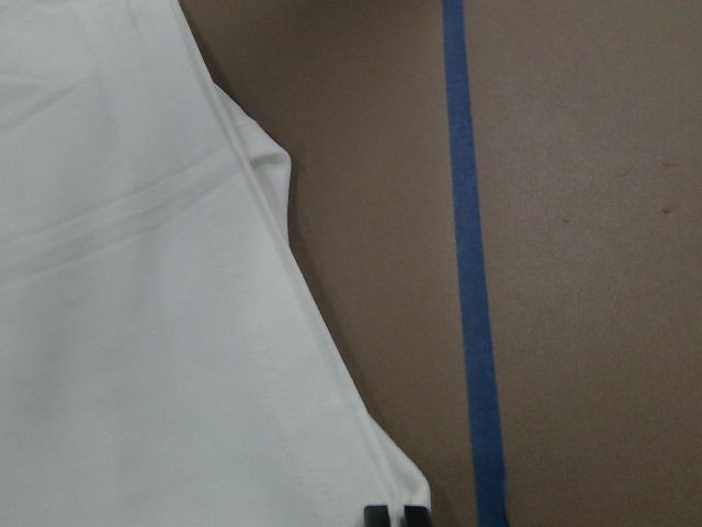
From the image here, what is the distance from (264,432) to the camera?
17.6 cm

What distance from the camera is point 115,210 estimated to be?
223mm

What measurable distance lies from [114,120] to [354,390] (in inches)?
6.94

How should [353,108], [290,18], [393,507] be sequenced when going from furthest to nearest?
[290,18], [353,108], [393,507]

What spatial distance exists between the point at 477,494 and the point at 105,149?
21.5 centimetres

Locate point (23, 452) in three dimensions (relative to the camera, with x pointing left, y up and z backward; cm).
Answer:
(11.9, -6.9, -18.3)

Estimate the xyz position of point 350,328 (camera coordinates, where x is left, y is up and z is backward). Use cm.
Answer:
(0.1, -2.5, -18.9)

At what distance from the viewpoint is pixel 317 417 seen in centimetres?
17.6

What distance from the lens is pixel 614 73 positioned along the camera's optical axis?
0.22 metres

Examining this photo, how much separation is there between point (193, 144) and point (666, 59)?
0.21 meters

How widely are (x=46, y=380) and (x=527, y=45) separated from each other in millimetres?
249

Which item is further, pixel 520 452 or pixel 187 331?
pixel 187 331

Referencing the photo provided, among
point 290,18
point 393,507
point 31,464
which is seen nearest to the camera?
point 393,507

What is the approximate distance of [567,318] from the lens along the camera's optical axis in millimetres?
181

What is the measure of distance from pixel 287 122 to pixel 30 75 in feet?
0.49

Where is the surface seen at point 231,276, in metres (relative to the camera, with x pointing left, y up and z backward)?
(0.048, -0.006, -0.203)

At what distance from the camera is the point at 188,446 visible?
177 millimetres

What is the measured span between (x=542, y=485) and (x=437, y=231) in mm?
96

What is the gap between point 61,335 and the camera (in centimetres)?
20.2

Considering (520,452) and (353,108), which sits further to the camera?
(353,108)

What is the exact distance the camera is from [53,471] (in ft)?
0.58

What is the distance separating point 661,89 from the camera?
8.48 inches

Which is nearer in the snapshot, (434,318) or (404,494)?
(404,494)
